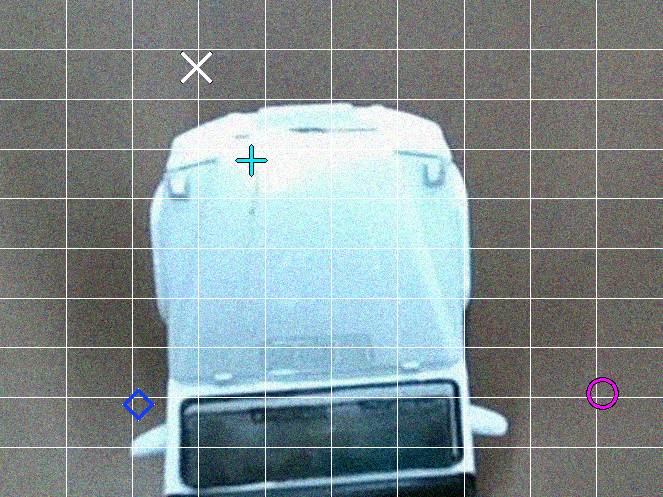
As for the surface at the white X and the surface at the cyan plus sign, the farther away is the surface at the white X.
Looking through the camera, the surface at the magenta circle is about 0.17 m away.
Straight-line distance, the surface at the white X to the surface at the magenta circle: 0.10 m.
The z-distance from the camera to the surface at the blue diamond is 0.17 m.
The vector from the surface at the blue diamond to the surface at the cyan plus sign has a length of 0.06 m.
